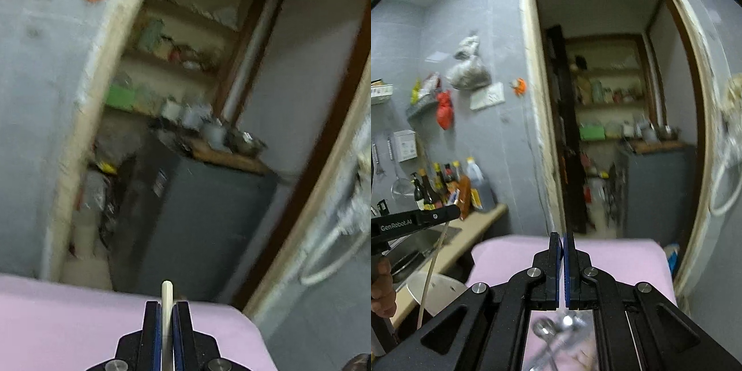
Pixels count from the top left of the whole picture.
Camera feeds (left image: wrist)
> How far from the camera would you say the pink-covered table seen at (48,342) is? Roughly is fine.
~29 cm
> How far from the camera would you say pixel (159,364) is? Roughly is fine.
~8 cm
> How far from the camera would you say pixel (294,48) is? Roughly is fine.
~139 cm
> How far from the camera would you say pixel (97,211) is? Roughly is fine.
~159 cm
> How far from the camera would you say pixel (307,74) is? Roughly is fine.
~126 cm
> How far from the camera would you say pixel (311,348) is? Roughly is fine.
~81 cm
